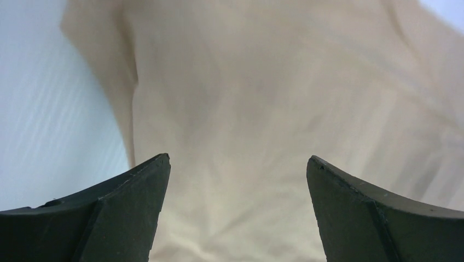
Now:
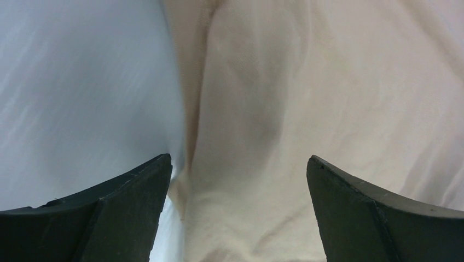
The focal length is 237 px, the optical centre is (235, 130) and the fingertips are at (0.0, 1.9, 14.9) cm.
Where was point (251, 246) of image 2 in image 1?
[203, 243]
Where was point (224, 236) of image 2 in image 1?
[172, 233]
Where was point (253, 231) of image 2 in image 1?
[202, 230]
